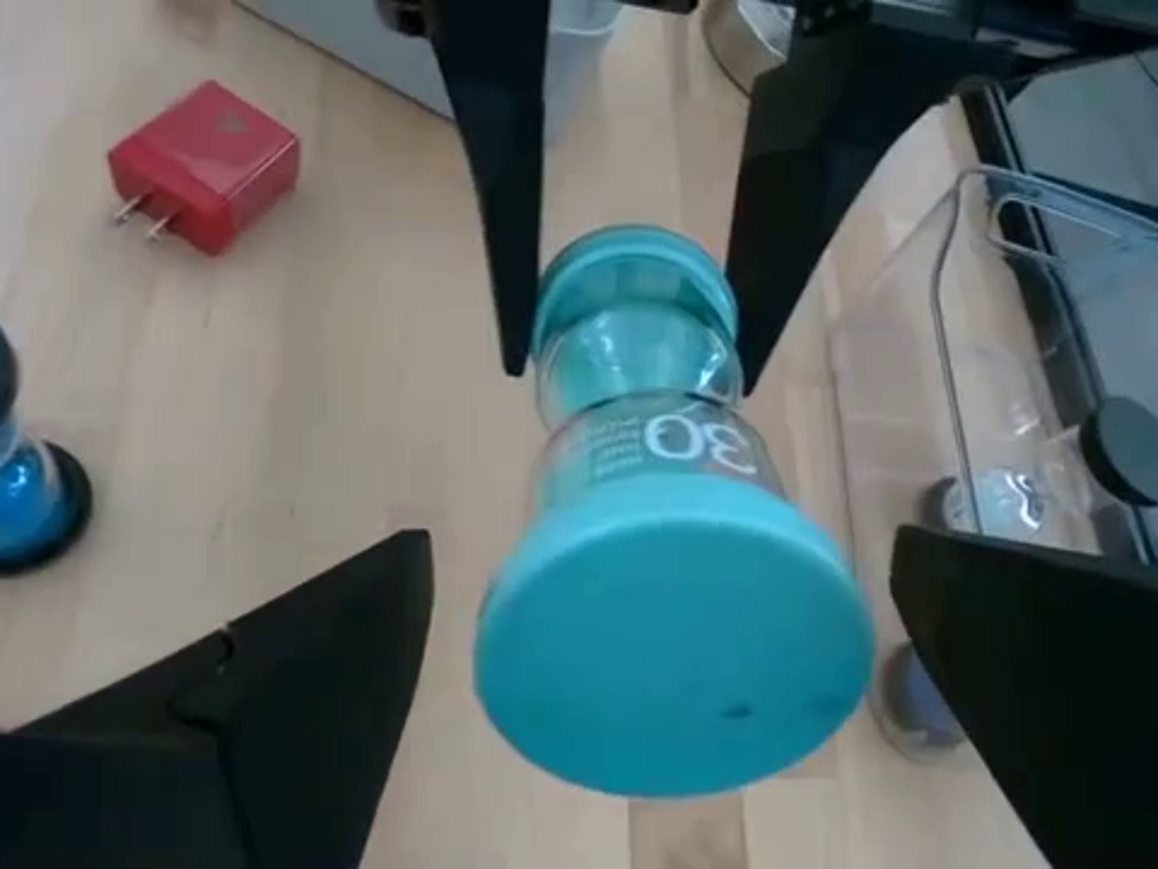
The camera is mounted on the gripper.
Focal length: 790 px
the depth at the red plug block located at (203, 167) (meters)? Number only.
0.30
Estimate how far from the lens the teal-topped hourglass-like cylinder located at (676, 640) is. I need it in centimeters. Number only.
8
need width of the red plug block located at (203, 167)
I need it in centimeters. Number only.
6
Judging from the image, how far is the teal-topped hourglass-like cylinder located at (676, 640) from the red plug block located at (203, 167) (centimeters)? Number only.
30
